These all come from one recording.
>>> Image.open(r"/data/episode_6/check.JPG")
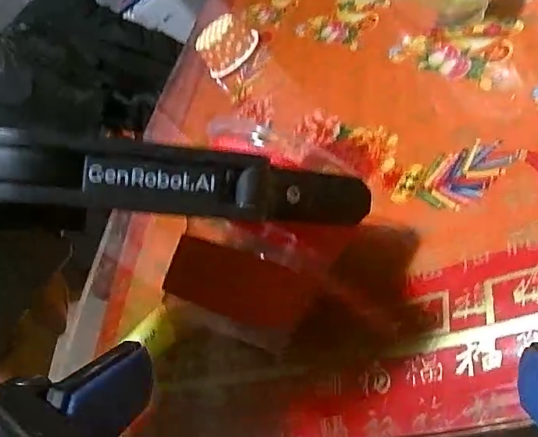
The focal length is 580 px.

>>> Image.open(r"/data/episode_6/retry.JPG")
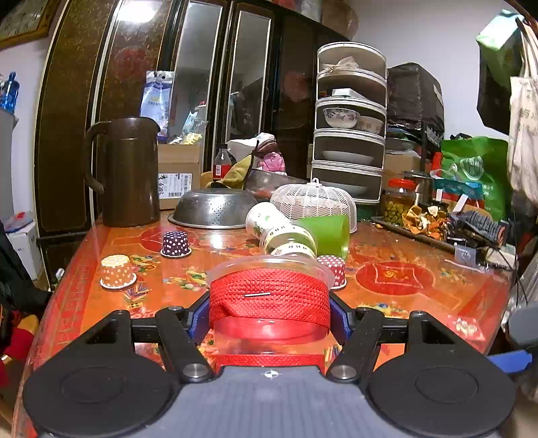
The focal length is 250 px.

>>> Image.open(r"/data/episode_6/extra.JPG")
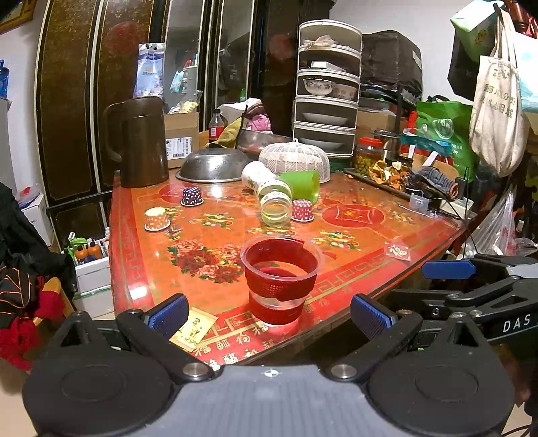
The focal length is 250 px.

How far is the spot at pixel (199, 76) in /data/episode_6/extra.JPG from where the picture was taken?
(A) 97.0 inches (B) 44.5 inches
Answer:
B
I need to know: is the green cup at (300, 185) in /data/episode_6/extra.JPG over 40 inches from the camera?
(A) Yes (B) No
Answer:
B
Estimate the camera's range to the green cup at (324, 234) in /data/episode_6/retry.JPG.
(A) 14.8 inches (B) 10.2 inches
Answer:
A
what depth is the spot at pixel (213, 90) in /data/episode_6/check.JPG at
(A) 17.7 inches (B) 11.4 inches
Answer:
A
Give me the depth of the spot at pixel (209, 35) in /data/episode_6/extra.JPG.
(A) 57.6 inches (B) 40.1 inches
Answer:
B
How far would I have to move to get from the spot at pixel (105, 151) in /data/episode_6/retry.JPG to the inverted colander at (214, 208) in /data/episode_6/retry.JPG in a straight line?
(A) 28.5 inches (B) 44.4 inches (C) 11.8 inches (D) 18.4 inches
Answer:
C
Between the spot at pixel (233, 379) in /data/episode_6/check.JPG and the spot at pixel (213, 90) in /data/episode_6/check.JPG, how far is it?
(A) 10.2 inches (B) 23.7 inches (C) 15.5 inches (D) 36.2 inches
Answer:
A
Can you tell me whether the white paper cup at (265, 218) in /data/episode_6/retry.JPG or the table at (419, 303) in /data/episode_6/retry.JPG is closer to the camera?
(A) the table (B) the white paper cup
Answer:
A
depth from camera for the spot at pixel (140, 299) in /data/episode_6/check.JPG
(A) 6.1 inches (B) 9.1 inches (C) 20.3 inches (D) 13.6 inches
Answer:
D
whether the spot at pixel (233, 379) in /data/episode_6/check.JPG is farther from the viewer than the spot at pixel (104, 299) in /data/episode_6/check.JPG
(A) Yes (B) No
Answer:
B
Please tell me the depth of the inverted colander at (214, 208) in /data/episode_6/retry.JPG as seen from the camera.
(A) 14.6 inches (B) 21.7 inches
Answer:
B
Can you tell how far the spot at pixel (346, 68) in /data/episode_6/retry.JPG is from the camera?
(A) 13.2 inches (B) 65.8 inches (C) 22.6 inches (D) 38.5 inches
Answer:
C
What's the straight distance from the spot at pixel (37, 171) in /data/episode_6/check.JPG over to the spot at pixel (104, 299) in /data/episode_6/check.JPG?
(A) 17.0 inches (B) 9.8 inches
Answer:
B
